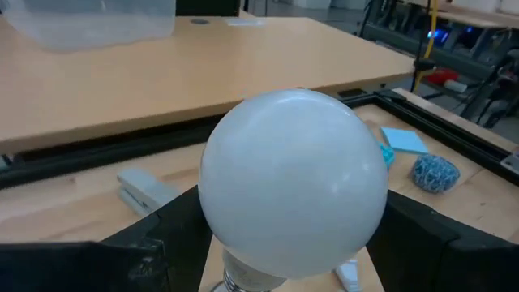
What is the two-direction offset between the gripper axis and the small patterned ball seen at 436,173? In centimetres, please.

Right: 25.2 centimetres, down: 11.4 centimetres

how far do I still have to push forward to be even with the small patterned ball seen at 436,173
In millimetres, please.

260 millimetres

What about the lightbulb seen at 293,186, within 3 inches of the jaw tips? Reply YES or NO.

YES

